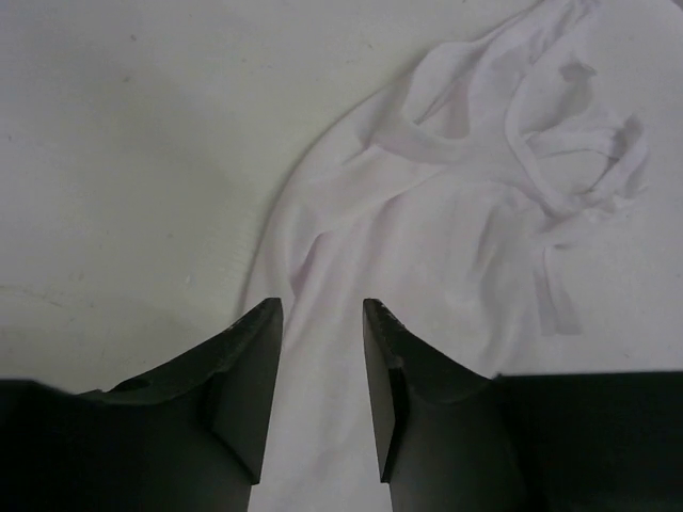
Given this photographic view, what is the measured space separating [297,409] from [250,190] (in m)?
0.127

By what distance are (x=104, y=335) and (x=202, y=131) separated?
12.0 cm

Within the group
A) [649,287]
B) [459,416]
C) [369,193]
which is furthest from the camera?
[649,287]

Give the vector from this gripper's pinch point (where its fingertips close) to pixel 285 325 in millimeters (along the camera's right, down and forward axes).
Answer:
(-23, 20, 87)

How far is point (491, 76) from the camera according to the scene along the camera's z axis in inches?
12.67

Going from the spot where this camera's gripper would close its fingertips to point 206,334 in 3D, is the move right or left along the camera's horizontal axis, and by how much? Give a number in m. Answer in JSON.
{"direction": "left", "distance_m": 0.063}

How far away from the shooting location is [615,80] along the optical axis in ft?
1.247

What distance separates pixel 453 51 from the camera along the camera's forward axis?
31.0 centimetres

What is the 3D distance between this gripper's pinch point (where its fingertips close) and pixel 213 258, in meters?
0.100

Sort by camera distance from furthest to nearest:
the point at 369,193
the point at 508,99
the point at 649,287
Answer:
the point at 649,287 > the point at 508,99 > the point at 369,193

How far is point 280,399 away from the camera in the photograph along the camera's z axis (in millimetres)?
231

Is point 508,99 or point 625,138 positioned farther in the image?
point 625,138

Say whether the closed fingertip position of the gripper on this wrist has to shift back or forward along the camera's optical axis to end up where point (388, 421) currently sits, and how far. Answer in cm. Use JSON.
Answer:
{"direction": "back", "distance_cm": 7.1}

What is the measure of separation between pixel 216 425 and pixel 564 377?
5.7cm

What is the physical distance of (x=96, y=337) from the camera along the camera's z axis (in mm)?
202

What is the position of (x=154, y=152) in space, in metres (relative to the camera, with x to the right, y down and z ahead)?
(-0.096, -0.059, 0.222)

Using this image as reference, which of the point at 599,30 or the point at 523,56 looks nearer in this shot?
the point at 523,56

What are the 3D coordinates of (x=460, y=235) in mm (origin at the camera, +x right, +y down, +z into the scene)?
(89, -19, 290)

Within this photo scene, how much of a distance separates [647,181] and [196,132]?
1.292 feet

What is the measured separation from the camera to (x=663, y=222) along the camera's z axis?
380mm

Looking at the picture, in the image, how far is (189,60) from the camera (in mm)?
235

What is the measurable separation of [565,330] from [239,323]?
289 mm

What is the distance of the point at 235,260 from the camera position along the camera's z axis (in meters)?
0.231

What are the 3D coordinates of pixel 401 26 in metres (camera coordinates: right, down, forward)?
(0.049, -0.169, 0.295)

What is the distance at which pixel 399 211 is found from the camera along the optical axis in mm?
274

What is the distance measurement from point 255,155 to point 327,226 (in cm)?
5.9

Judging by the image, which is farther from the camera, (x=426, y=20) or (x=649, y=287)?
(x=649, y=287)
